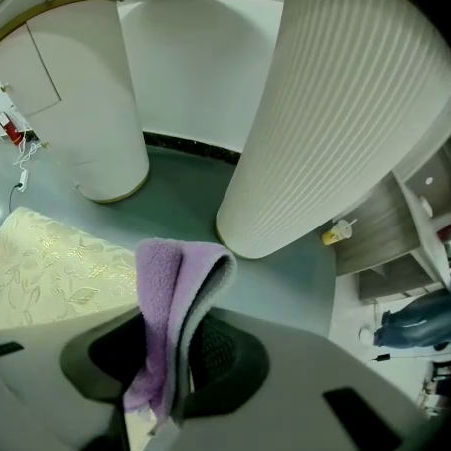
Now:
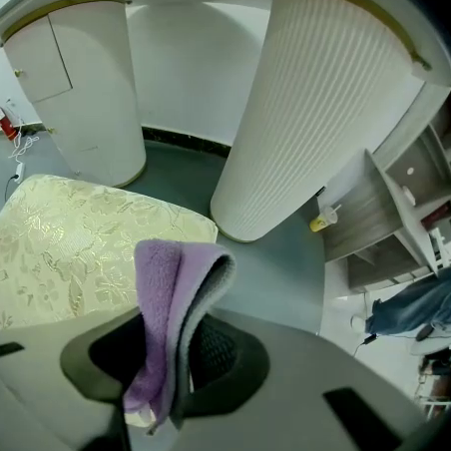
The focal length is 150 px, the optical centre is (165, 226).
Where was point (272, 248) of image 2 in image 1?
[282, 265]
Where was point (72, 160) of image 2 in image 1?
[70, 173]
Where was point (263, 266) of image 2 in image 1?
[271, 285]
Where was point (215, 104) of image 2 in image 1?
[221, 106]
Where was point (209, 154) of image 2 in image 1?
[216, 160]
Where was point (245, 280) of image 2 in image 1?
[251, 300]
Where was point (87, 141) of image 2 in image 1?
[82, 154]
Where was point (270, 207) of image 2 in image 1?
[282, 229]
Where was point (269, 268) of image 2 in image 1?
[278, 287]
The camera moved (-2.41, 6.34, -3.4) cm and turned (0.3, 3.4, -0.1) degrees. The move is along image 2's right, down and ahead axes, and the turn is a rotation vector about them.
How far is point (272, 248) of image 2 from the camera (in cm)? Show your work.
Same point in image 1: (282, 265)
Lens distortion: too large to triangulate
Depth ≈ 57.0 cm
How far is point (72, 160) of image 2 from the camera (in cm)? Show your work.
Same point in image 1: (70, 173)
Lens distortion: too large to triangulate
Depth ≈ 52.9 cm
